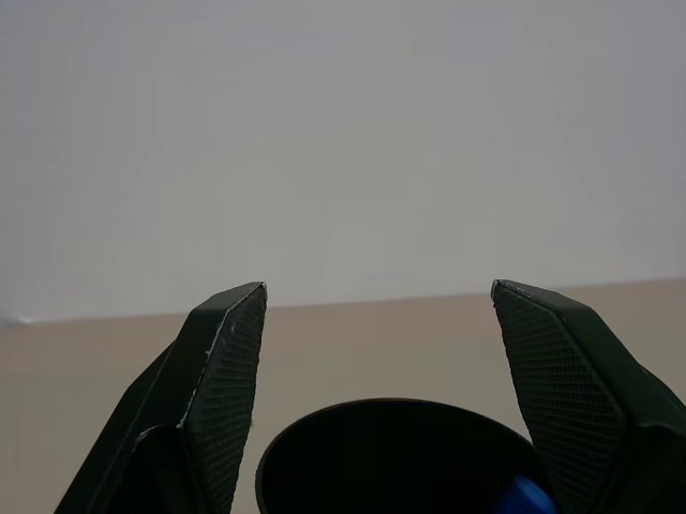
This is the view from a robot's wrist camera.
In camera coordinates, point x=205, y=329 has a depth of 7 cm.
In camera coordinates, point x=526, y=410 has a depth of 9 cm.
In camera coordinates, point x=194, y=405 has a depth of 6 cm.
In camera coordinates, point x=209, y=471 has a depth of 6 cm.
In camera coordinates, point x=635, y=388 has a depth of 6 cm.
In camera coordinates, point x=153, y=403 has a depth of 6 cm.
